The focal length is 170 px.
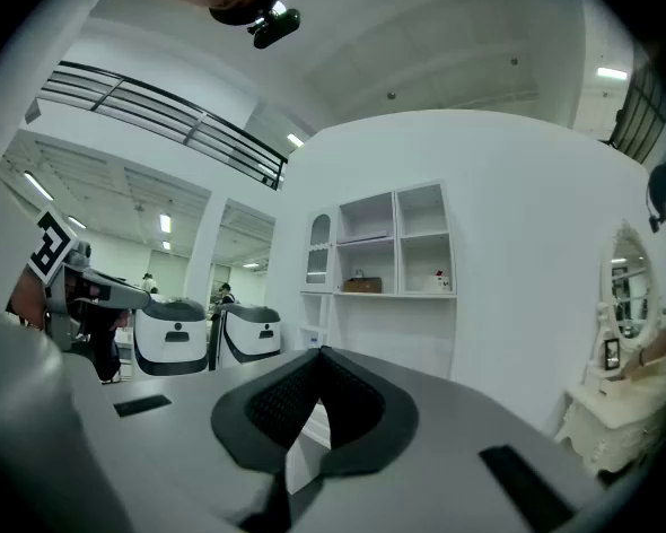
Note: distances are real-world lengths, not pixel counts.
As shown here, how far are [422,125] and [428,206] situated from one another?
919 millimetres

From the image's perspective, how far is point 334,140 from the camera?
1983 millimetres

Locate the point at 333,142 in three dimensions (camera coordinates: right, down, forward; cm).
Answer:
(2.2, -167.5, 198.3)

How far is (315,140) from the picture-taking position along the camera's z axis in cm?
232.2

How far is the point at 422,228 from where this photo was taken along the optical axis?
1.080 meters

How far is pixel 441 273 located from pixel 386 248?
1.261 ft

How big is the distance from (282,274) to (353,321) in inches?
43.09

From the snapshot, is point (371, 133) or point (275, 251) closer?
point (371, 133)

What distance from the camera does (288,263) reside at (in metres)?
1.961

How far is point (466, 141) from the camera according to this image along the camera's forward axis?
0.949 metres

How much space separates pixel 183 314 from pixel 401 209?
1648 millimetres

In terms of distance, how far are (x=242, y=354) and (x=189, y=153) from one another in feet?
7.832

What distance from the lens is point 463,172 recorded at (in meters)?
0.953

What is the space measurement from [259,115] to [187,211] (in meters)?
2.806

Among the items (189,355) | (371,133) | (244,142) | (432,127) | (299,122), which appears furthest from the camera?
(299,122)

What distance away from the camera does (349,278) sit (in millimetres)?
1269

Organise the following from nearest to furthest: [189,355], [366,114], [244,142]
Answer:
[189,355] → [244,142] → [366,114]

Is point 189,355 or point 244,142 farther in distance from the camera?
point 244,142

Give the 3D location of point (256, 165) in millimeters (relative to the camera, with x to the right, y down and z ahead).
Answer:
(-1311, -1749, 2498)

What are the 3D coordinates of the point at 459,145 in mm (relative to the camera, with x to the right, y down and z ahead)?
(1013, -938, 980)

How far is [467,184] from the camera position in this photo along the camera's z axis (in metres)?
0.926

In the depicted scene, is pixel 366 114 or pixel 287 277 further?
pixel 366 114

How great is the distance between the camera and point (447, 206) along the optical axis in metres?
0.799
